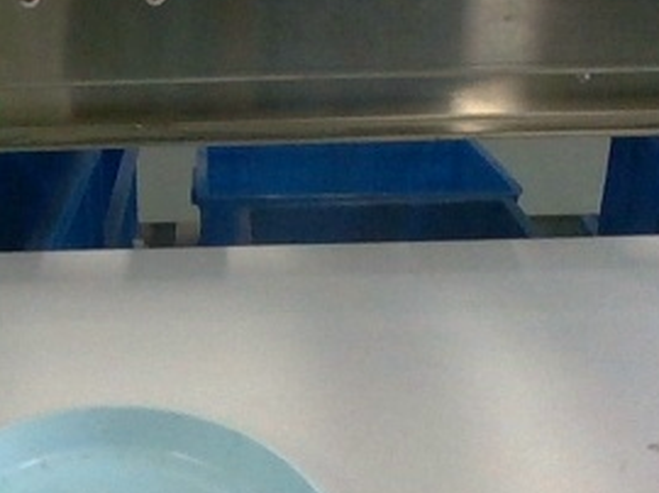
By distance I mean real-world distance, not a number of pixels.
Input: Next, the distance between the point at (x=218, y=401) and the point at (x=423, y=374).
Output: About 9.9 cm, straight-line.
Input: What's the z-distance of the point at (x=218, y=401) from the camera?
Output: Maybe 43.9 cm.
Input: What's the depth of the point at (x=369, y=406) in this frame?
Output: Roughly 44.4 cm from the viewpoint.
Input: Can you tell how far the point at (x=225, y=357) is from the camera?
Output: That's 46.8 cm.
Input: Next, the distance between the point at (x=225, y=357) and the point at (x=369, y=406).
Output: Around 7.5 cm, point to point.
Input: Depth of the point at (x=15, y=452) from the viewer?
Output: 38.3 cm or so.
